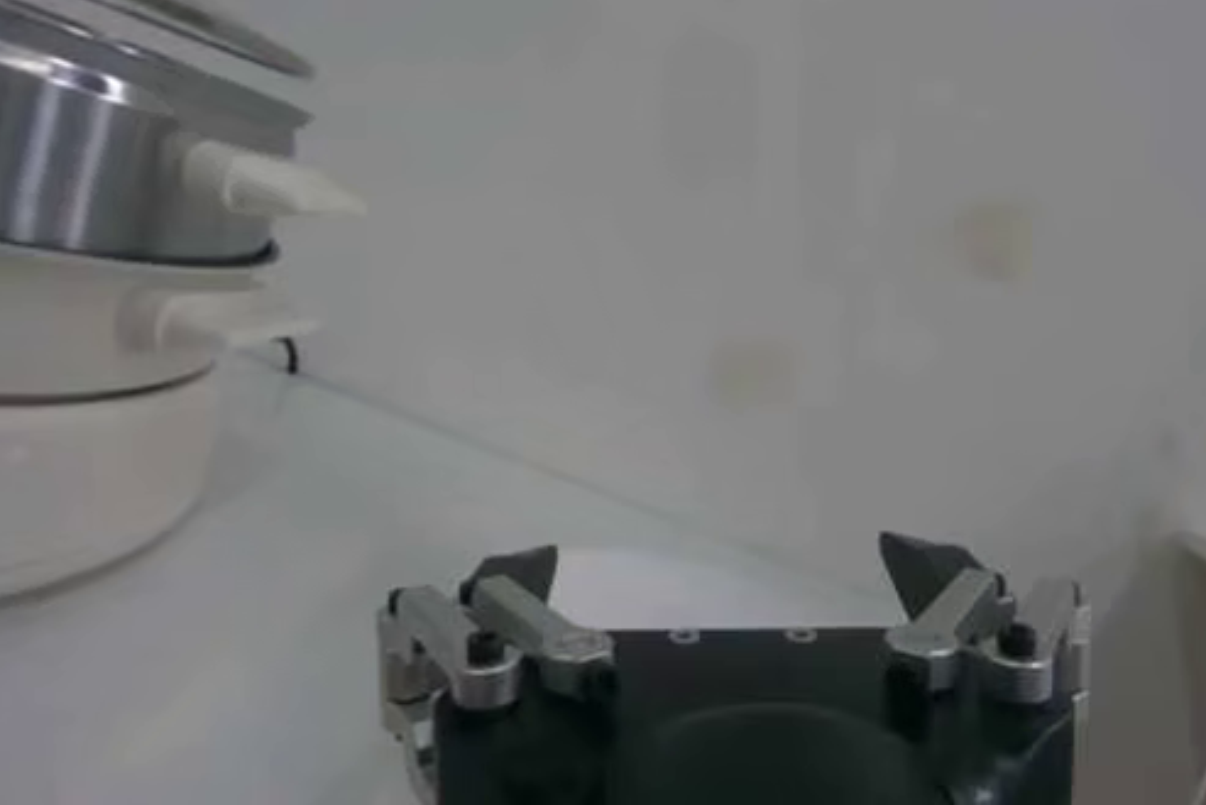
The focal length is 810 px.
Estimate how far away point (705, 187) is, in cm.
65.5
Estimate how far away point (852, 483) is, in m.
0.686
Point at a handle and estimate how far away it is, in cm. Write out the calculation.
Pixel: (258, 184)
Endpoints: (182, 165), (364, 214)
Span in pixels = sqrt((364 - 182)^2 + (214 - 165)^2) = 188 px
True span: about 7.8 cm
Distance = focal length * true span / span in pixels = 810 * 7.8 / 188 = 33.6 cm
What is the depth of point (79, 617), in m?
0.329
